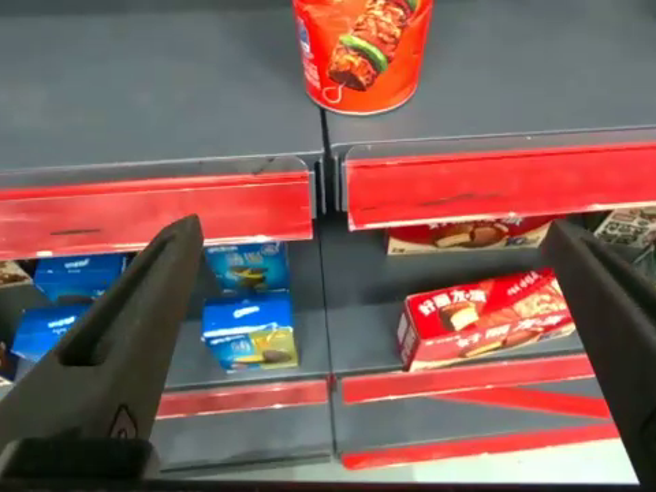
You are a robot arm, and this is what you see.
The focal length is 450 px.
Could you estimate how far the red can @ (361,49) is from the camera? Answer in centimeters. Just the number. 21.1
From this vantage point, how far off is pixel (317,205)? Answer in centimeters. Just the number. 24.3
What's the camera's distance to pixel (130,84)? Answer in centimeters. Just the number. 26.0
How far from the camera would you say pixel (351,174) is? Answer in centimeters. Just the number. 22.7
